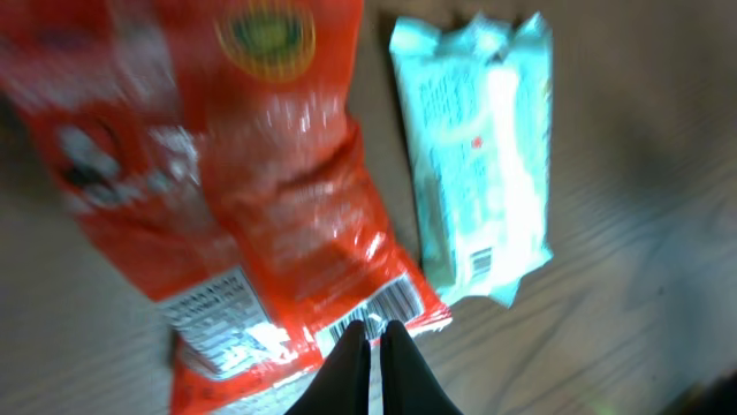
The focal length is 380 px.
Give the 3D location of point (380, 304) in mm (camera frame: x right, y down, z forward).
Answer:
(3, 36, 137)

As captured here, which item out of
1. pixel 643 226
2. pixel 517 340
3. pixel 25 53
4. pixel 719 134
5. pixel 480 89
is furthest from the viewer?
pixel 719 134

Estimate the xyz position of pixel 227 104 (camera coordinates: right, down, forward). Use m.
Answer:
(-0.042, -0.030, 0.109)

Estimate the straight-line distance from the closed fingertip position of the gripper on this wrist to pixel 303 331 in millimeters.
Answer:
37

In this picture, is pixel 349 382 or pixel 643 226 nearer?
pixel 349 382

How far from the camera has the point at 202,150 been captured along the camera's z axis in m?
0.110

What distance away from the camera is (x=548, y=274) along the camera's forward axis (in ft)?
0.770

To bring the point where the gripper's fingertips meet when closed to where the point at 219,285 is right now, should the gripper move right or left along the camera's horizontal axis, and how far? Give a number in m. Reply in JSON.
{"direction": "left", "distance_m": 0.046}

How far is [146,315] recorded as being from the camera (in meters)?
0.144

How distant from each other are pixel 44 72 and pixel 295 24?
67 millimetres

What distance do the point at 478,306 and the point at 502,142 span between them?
0.321 ft

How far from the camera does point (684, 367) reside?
0.330 meters

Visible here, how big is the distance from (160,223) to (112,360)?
0.073 m

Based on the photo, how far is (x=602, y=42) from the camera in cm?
22.0

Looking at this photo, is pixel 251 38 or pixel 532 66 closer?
pixel 251 38

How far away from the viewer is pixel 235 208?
115 mm

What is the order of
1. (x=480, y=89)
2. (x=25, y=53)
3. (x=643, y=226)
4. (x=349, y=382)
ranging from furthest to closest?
(x=643, y=226), (x=480, y=89), (x=25, y=53), (x=349, y=382)

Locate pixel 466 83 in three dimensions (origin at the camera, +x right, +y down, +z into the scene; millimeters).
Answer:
(41, -53, 160)

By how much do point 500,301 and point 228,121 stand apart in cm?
18.1

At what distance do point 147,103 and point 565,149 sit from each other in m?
0.214

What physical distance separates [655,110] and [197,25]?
0.283 meters

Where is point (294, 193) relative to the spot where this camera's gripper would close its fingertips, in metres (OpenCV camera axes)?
(-0.024, -0.038, 0.026)

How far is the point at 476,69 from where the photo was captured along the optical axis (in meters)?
0.161

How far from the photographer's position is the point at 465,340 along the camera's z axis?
215mm

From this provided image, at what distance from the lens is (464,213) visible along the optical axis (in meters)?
0.168

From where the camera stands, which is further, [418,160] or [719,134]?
[719,134]

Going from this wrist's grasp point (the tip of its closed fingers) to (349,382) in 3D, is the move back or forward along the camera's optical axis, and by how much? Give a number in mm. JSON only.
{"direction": "back", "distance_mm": 29}
